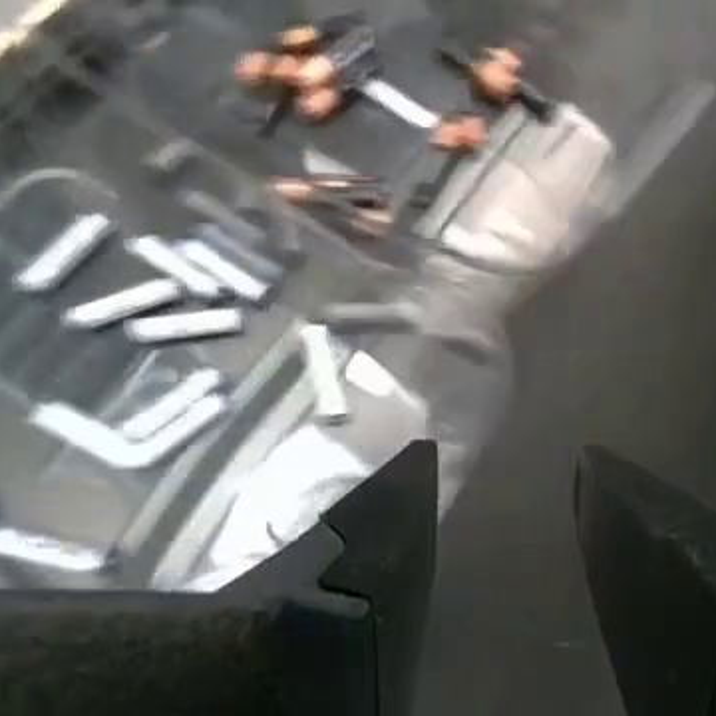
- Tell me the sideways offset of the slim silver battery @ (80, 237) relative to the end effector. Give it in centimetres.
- Left by 17.5 centimetres
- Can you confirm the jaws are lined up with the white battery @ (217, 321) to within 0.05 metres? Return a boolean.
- False
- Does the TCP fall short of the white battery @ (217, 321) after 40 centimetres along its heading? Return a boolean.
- False
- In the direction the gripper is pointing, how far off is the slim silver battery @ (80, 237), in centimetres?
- 19.1 centimetres
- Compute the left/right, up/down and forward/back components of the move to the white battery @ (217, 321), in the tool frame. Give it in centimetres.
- Left by 11.3 centimetres, down by 2.4 centimetres, forward by 18.0 centimetres
